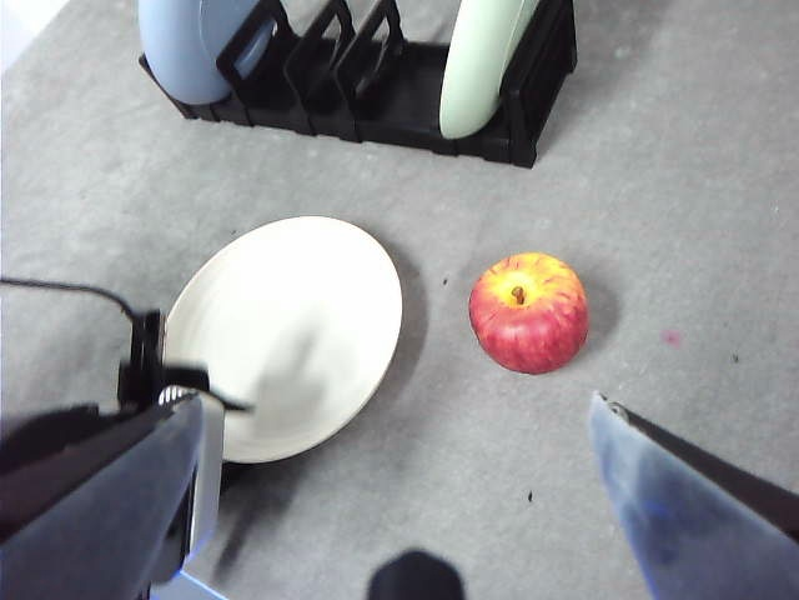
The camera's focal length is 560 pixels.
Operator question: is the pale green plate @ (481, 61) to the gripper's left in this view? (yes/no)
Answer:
no
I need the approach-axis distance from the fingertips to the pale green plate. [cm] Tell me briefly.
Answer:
About 26.4 centimetres, forward only.
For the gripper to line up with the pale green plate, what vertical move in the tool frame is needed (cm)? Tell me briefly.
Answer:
Approximately 8.2 centimetres up.
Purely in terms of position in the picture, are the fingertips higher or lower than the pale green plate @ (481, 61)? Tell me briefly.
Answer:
The fingertips are lower in the picture.
